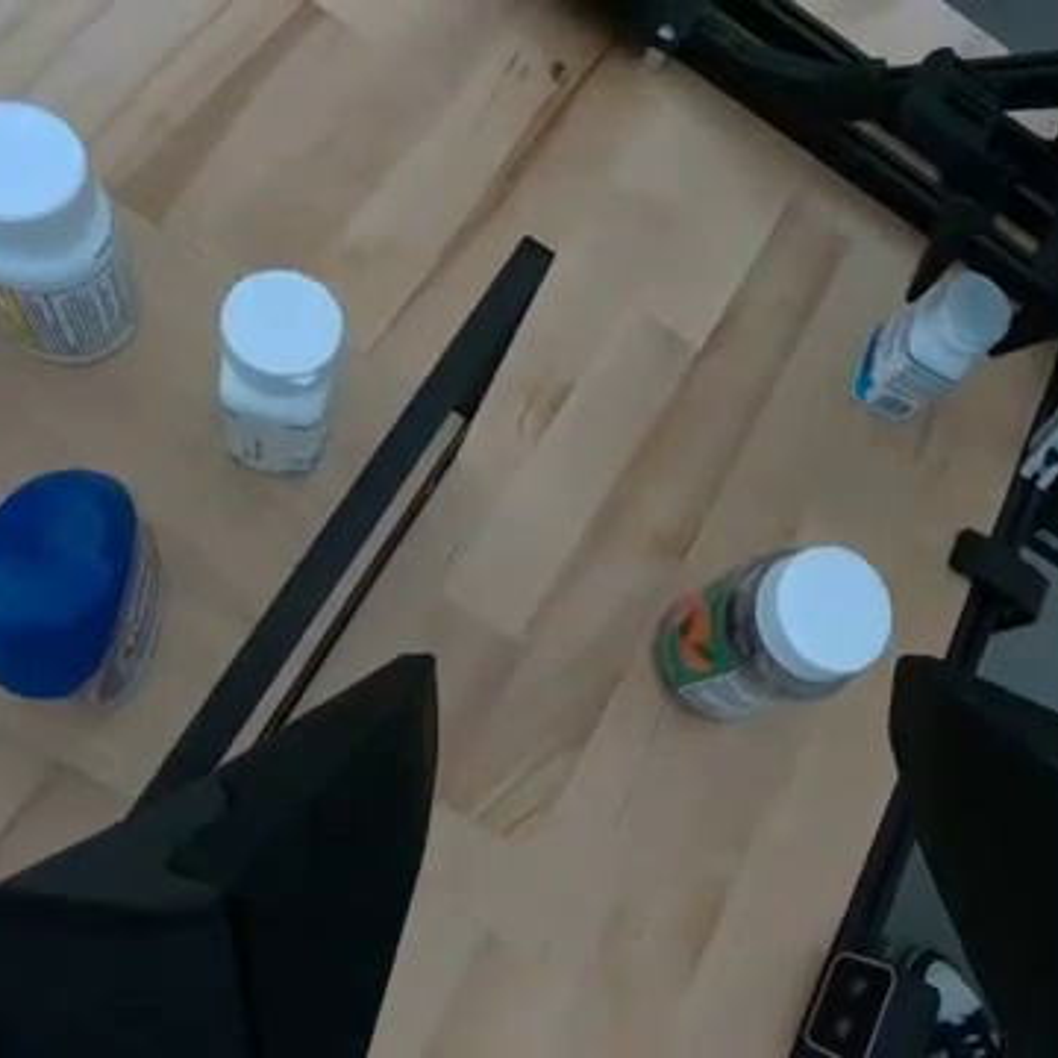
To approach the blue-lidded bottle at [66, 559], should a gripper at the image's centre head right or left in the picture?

Left.

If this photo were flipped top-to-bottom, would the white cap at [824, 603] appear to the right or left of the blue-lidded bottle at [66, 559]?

Right.

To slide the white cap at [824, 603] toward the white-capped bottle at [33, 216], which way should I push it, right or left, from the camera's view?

Left.

